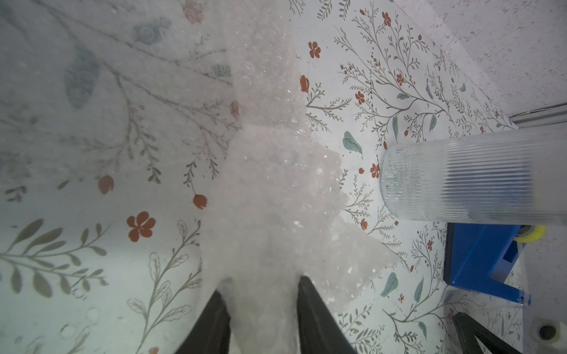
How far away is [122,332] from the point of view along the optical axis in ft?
0.38

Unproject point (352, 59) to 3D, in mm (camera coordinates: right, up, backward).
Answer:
(87, 117, -212)

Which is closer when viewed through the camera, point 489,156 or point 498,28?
point 489,156

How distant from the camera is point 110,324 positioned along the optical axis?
113mm

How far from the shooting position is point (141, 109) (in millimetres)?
126

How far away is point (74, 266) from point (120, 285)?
0.03 metres

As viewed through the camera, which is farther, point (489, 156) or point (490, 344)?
point (490, 344)

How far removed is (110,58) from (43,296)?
129mm

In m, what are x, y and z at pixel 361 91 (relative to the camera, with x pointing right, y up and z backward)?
(0.098, 0.085, -0.215)

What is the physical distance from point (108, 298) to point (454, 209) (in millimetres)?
270

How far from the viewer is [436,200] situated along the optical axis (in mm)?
187

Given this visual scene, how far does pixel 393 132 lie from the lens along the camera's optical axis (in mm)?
234

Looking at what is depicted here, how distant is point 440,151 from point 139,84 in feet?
0.85

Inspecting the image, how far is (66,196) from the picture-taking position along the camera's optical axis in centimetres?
10.9

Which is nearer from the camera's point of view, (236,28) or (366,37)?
(236,28)

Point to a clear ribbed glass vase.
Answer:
(460, 181)

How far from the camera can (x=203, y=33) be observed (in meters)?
0.14

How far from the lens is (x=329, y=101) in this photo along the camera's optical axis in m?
0.19
